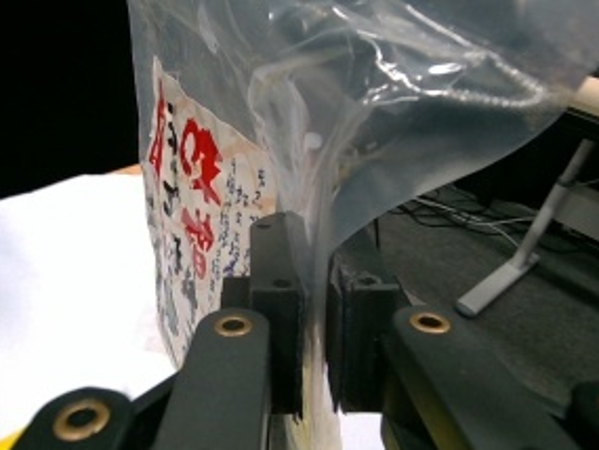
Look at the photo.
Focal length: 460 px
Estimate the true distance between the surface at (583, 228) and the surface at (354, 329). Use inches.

It comes to 68.6 in.

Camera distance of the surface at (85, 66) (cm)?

118.6 cm or so.

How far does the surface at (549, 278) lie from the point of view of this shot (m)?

1.748 m, roughly.

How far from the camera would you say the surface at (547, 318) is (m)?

Somewhere near 1.569 m.

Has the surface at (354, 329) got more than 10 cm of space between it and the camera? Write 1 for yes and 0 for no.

0

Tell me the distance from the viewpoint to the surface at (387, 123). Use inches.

It's about 3.4 in away.

